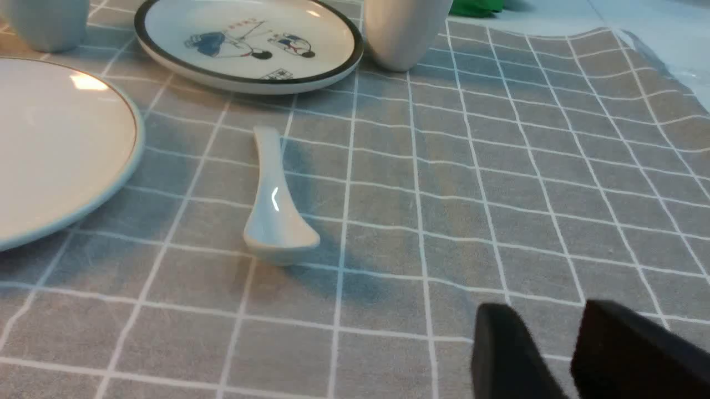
**Is the point at (130, 197) less than 15 centimetres out from the lens? Return JSON.**
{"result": false}

**Checking: how far is the spoon seen at (274, 205) from the point at (400, 41)? Measure in centimetres. Return JSON.**
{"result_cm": 22}

